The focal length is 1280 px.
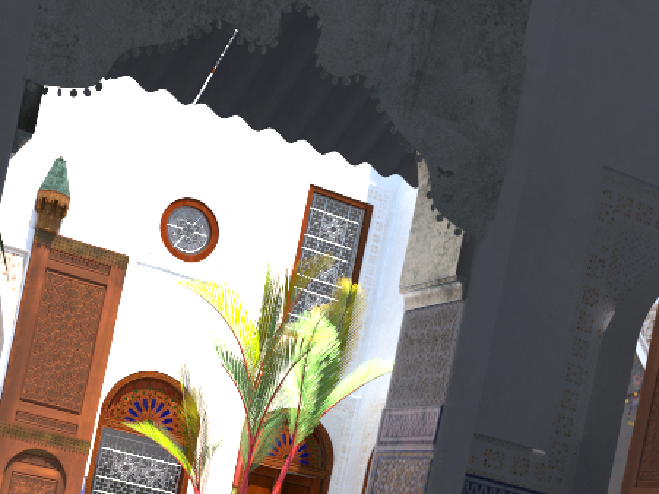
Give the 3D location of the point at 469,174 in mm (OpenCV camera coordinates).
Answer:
(318, -155, 3070)

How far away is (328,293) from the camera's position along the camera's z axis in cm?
1102

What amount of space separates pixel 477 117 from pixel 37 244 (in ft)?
16.0

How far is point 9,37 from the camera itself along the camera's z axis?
263cm

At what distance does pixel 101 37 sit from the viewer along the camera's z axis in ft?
8.90

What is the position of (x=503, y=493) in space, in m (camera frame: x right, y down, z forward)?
(0.46, 0.64, 3.34)

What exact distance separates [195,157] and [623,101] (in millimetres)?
4749

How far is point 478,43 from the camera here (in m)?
3.13

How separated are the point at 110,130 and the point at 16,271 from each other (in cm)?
103

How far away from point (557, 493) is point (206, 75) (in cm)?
153

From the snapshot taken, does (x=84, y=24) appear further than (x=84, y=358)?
No

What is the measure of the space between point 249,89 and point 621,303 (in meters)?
1.22

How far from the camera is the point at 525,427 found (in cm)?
339

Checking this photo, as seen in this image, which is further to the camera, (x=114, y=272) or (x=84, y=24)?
(x=114, y=272)

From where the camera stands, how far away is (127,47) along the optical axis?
108 inches

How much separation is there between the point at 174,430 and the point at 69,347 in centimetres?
84

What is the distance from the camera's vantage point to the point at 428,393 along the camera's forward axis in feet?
10.0

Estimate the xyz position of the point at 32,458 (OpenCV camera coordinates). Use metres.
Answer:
(-1.72, 1.20, 7.32)

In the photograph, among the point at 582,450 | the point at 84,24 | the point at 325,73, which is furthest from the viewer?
the point at 582,450

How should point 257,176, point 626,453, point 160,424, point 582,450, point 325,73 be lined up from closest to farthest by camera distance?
point 325,73 < point 582,450 < point 160,424 < point 257,176 < point 626,453

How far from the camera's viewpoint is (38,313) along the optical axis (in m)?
7.46

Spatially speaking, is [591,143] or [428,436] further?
[591,143]

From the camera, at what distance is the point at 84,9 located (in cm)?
270
